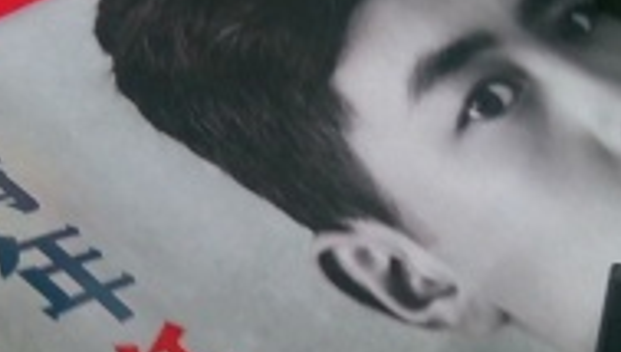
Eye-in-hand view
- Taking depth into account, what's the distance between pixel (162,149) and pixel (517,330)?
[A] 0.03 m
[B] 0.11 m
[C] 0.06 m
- C
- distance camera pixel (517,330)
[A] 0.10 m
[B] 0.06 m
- A
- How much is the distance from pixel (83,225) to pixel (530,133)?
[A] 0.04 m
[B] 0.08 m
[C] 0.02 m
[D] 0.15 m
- B
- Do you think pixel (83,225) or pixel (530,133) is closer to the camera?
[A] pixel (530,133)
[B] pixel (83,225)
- B
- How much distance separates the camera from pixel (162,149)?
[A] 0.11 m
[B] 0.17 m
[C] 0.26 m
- A
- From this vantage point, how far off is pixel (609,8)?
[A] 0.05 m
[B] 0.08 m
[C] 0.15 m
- C
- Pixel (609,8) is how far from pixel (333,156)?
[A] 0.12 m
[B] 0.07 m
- B
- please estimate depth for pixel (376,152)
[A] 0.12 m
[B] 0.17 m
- A
